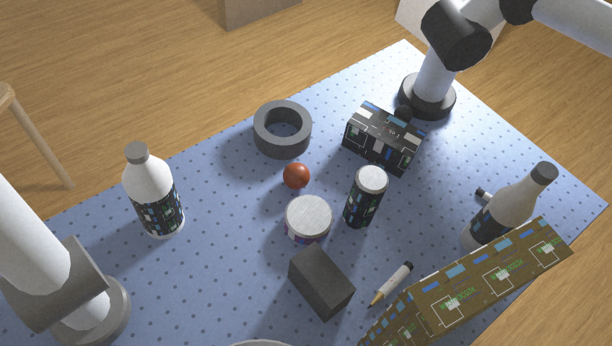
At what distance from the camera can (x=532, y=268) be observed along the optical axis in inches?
18.07

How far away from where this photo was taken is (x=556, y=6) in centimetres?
71.8

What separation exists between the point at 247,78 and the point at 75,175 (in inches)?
29.78

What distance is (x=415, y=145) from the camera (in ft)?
2.595

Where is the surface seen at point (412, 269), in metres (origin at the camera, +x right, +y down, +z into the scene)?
(0.179, 0.162, 0.725)

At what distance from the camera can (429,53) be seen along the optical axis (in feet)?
2.748

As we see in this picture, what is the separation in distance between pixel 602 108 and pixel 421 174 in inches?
60.89

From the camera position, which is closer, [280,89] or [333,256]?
[333,256]

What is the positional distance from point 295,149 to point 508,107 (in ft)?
4.560

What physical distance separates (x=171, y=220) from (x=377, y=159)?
396 mm

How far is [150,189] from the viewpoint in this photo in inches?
23.69

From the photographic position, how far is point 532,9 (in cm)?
73.6

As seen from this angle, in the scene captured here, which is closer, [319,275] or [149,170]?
[149,170]

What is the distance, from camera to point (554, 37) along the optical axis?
2158 mm

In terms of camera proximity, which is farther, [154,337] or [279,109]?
[279,109]

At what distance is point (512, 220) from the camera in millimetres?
650

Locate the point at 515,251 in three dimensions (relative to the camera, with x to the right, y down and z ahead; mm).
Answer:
(228, 85, 468)
